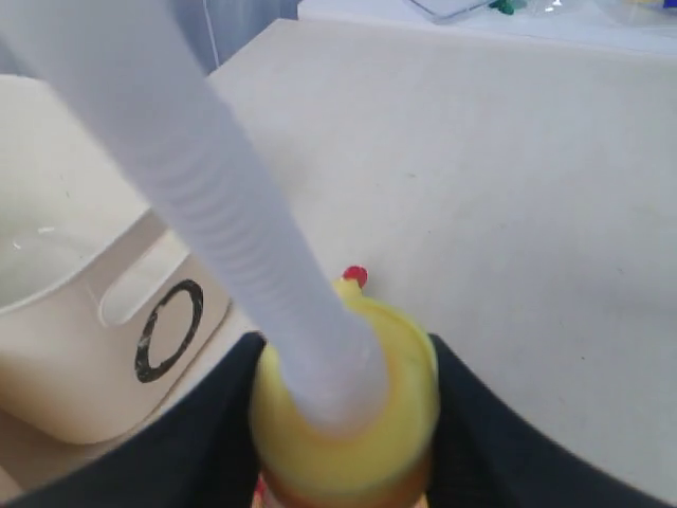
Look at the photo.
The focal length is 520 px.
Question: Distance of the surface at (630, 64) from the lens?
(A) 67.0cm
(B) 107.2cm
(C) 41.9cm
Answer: A

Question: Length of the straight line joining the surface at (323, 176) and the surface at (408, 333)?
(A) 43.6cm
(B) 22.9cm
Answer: A

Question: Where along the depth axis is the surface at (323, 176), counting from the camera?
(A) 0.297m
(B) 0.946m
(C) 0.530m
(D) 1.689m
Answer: C

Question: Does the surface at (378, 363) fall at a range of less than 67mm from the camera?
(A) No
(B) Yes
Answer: A

